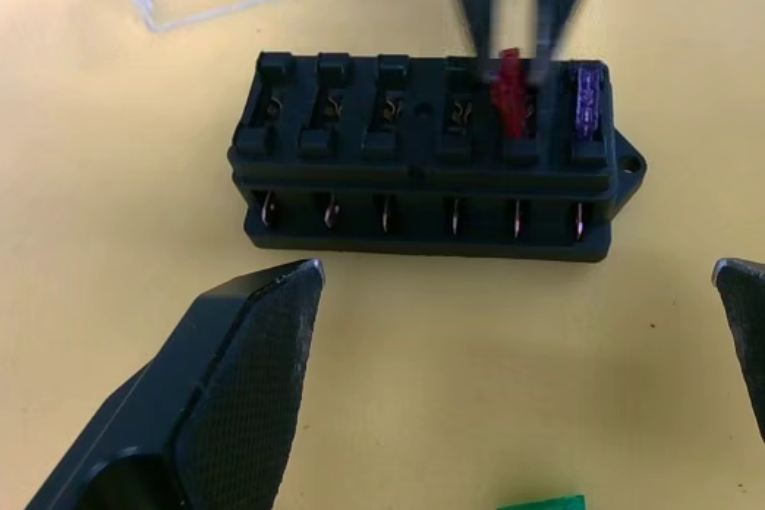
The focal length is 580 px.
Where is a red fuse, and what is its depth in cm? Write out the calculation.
Position in the image: (510, 84)
Opposite edges: (506, 50), (511, 138)
Size in the image = √((511 − 506)² + (138 − 50)²) = 88 px
Real size ≈ 1.9 cm
Distance = focal length × real size ÷ size in the image = 580 × 1.9 ÷ 88 = 12.5 cm
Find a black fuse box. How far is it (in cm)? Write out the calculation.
Position in the image: (372, 153)
Opposite edges: (230, 150), (645, 163)
Size in the image = √((645 − 230)² + (163 − 150)²) = 415 px
Real size ≈ 9.8 cm
Distance = focal length × real size ÷ size in the image = 580 × 9.8 ÷ 415 = 13.7 cm
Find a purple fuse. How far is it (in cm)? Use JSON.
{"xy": [588, 76], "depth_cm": 13.0}
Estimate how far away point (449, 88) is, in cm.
13.3
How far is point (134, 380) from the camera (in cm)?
6.4
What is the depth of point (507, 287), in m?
0.138
